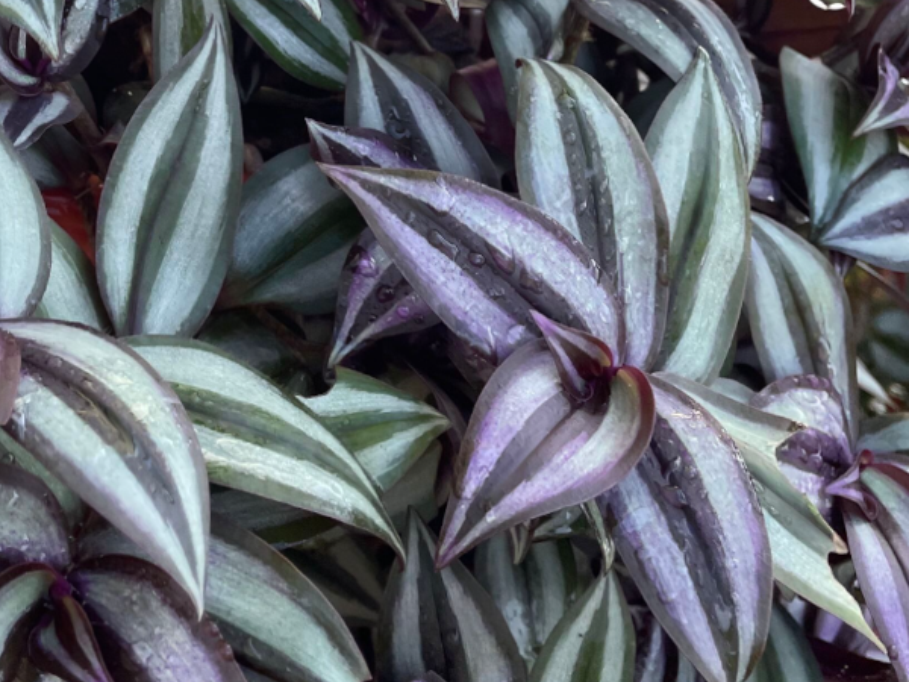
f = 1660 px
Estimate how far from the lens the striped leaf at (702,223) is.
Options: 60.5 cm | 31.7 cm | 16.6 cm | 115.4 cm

31.7 cm

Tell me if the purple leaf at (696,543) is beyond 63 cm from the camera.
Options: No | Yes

No

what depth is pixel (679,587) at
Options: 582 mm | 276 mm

276 mm

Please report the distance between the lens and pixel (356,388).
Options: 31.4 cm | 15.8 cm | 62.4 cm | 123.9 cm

31.4 cm

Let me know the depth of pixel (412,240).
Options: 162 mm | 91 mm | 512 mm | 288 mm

288 mm

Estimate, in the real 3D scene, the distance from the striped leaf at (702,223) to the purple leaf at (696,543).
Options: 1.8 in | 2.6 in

2.6 in

